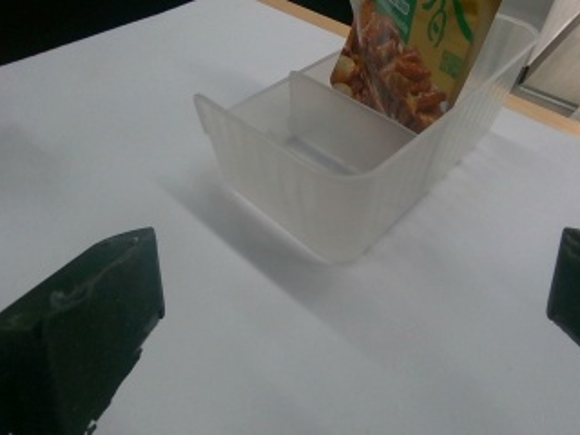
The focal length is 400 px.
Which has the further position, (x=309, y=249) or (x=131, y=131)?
(x=131, y=131)

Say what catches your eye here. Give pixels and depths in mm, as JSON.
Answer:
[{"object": "bag", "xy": [412, 46], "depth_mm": 240}, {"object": "bin", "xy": [336, 203], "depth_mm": 206}]

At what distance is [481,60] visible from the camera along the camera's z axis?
12.71 inches

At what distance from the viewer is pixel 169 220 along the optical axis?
299mm

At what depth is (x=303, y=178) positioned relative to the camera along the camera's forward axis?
0.209 metres

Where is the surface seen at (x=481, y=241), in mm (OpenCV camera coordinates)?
(137, 18, 272)

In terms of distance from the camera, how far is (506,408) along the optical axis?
0.204m

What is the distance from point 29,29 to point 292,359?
1.173 metres

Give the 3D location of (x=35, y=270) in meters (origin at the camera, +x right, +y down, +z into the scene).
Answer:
(-0.170, 0.036, 0.276)

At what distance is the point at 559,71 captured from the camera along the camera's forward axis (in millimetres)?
1626

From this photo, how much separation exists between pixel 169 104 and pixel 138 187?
113 mm

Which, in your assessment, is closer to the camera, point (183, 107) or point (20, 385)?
point (20, 385)

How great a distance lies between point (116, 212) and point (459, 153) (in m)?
0.267

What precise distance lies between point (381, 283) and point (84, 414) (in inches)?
8.36

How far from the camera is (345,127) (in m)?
0.298

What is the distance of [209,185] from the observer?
0.320 meters

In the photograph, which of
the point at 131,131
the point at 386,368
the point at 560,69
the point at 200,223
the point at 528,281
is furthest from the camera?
the point at 560,69

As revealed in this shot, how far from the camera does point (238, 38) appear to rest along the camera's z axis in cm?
47.8
